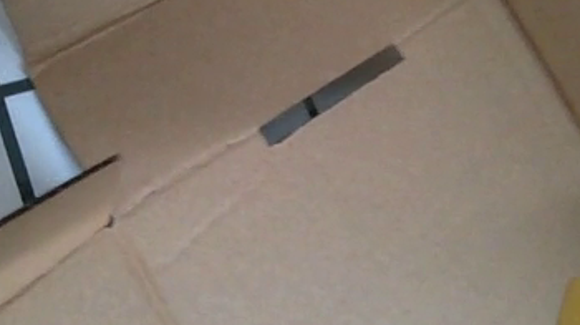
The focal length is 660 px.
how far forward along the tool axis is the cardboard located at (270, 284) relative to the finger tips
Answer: Close to 8.5 cm.
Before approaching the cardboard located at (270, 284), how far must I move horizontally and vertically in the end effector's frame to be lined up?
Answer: Go 0.9 cm right and 8.0 cm down.
